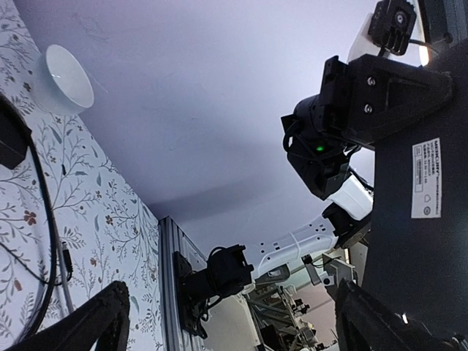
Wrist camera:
Question: Please report the left/right offset of the switch at (417, 183) from the gripper.
Answer: right by 10.8 cm

Question: How far ahead of the fingertips is the switch at (417, 183), measured along the gripper's pointing direction?
Answer: ~4.2 cm

Question: Say whether I should move up or down, in my camera's view, to point at the switch at (417, 183).
Answer: up

